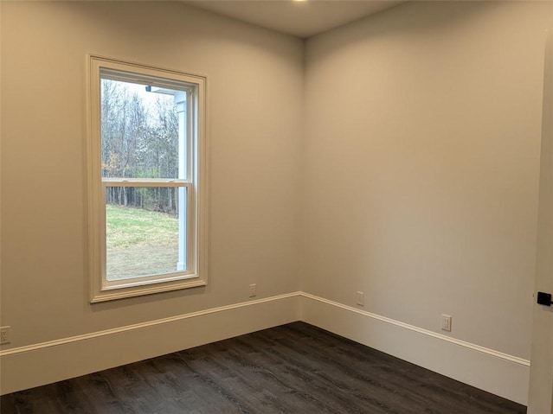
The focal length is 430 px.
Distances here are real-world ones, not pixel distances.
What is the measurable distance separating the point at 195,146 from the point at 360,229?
158cm

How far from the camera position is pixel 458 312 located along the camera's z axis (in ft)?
10.1

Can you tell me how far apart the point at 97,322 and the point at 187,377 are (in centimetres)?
76

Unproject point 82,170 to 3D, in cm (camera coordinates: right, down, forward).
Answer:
(-135, -25, 302)

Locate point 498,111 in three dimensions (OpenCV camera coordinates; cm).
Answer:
(146, -63, 283)

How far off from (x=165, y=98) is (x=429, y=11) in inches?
84.0

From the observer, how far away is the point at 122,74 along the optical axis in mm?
3212

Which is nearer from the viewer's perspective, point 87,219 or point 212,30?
point 87,219

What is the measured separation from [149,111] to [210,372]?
205cm

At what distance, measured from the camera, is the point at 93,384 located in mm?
2929

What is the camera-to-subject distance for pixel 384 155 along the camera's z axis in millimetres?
3550

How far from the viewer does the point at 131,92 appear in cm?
330

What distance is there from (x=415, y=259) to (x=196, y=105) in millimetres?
2159

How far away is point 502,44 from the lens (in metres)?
2.80

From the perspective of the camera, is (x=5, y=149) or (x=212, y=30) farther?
(x=212, y=30)

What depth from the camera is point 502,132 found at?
2.81 metres

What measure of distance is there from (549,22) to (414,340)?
2.33 m

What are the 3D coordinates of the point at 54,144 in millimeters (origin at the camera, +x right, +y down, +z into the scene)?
(-1490, -419, 2904)

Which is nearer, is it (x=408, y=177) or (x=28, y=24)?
(x=28, y=24)

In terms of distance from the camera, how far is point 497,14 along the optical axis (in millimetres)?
2823

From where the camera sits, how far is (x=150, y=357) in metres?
3.36
